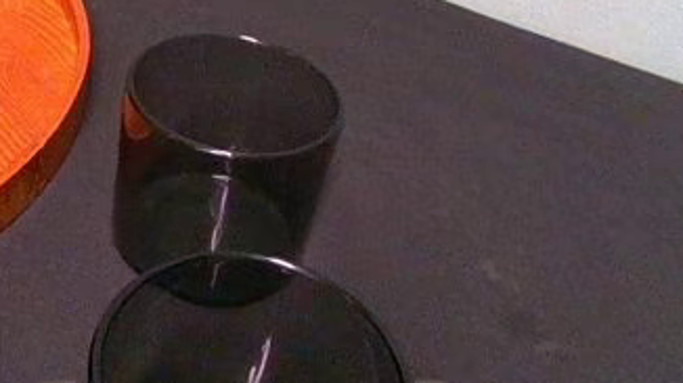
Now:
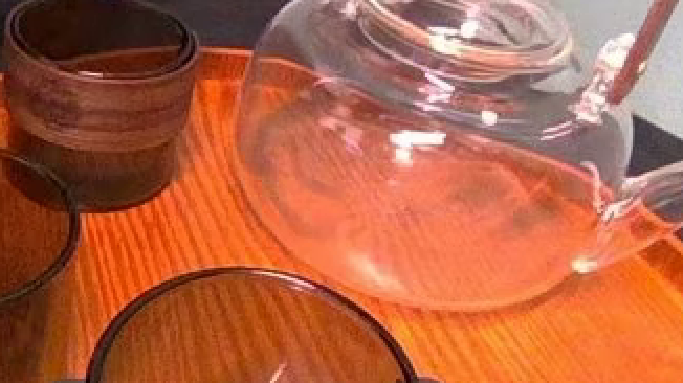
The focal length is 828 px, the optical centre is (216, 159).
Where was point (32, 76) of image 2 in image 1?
out of view
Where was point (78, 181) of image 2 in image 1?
out of view
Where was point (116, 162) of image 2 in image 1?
out of view
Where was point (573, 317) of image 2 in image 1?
out of view
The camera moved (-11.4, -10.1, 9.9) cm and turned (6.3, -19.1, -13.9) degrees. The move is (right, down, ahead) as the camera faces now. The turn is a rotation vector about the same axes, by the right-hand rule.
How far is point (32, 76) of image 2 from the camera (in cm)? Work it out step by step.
In image 1: out of view, so can't triangulate
Estimated depth ≈ 27.9 cm
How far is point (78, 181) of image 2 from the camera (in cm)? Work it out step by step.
In image 1: out of view, so can't triangulate
Estimated depth ≈ 29.7 cm
